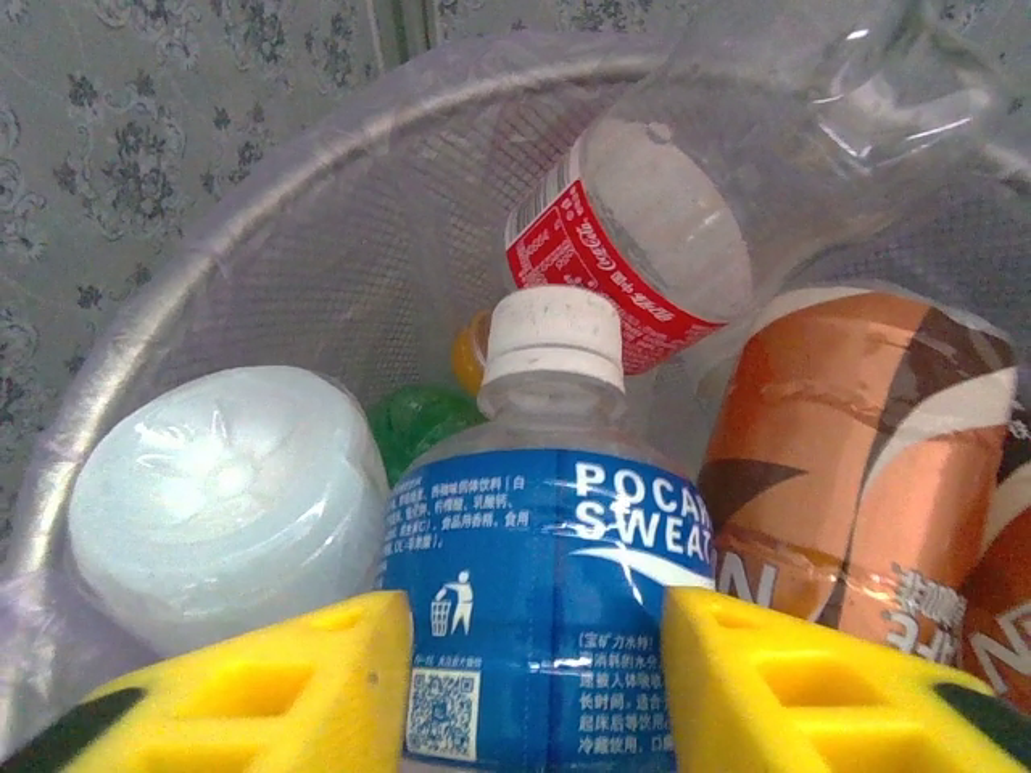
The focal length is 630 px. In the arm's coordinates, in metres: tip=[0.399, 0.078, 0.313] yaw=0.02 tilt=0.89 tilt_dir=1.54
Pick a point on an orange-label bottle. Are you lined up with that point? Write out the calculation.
Orange-label bottle: at (854, 453)
Going straight down, the gripper lands at: (532, 625)
Offset right in the picture ≈ 0.065 m
Offset up in the picture ≈ 0.033 m
Picture right, in the arm's axes = (cos(yaw), sin(yaw)) = (cos(0.02), sin(0.02)) = (1.000, 0.020)
Picture up, in the arm's axes = (-sin(yaw), cos(yaw)) = (-0.020, 1.000)
Move = offset right × picture right + offset up × picture up = 0.065 × (1.000, 0.020) + 0.033 × (-0.020, 1.000) = (0.064, 0.034) m
Target = tip + move = (0.399, 0.078) + (0.064, 0.034) = (0.463, 0.112) m
Distance to move = √(0.064² + 0.034²) = 0.072 m
Lined up (within 0.02 m)? 0.072 ≥ 0.02, so no
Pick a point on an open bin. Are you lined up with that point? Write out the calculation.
Open bin: at (244, 226)
Going straight down, the gripper lands at: (532, 625)
Offset right in the picture ≈ -0.062 m
Offset up in the picture ≈ 0.084 m
Picture right, in the arm's axes = (cos(yaw), sin(yaw)) = (cos(0.02), sin(0.02)) = (1.000, 0.020)
Picture up, in the arm's axes = (-sin(yaw), cos(yaw)) = (-0.020, 1.000)
Move = offset right × picture right + offset up × picture up = -0.062 × (1.000, 0.020) + 0.084 × (-0.020, 1.000) = (-0.064, 0.083) m
Target = tip + move = (0.399, 0.078) + (-0.064, 0.083) = (0.335, 0.161) m
Distance to move = √((-0.064)² + 0.083²) = 0.105 m
Lined up (within 0.02 m)? 0.105 ≥ 0.02, so no
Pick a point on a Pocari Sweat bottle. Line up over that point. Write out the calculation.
Pocari Sweat bottle: at (548, 549)
Going straight down, the gripper lands at: (532, 625)
Offset right in the picture ≈ 0.002 m
Offset up in the picture ≈ 0.009 m
Picture right, in the arm's axes = (cos(yaw), sin(yaw)) = (cos(0.02), sin(0.02)) = (1.000, 0.020)
Picture up, in the arm's axes = (-sin(yaw), cos(yaw)) = (-0.020, 1.000)
Move = offset right × picture right + offset up × picture up = 0.002 × (1.000, 0.020) + 0.009 × (-0.020, 1.000) = (0.002, 0.009) m
Target = tip + move = (0.399, 0.078) + (0.002, 0.009) = (0.401, 0.087) m
Distance to move = √(0.002² + 0.009²) = 0.009 m
Lined up to begin with (within 0.02 m)? 0.009 < 0.02, so yes
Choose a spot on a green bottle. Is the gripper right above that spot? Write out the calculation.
Green bottle: at (416, 425)
Going straight down, the gripper lands at: (532, 625)
Offset right in the picture ≈ -0.032 m
Offset up in the picture ≈ 0.068 m
Picture right, in the arm's axes = (cos(yaw), sin(yaw)) = (cos(0.02), sin(0.02)) = (1.000, 0.020)
Picture up, in the arm's axes = (-sin(yaw), cos(yaw)) = (-0.020, 1.000)
Move = offset right × picture right + offset up × picture up = -0.032 × (1.000, 0.020) + 0.068 × (-0.020, 1.000) = (-0.033, 0.067) m
Target = tip + move = (0.399, 0.078) + (-0.033, 0.067) = (0.366, 0.145) m
Distance to move = √((-0.033)² + 0.067²) = 0.075 m
Lined up (within 0.02 m)? 0.075 ≥ 0.02, so no
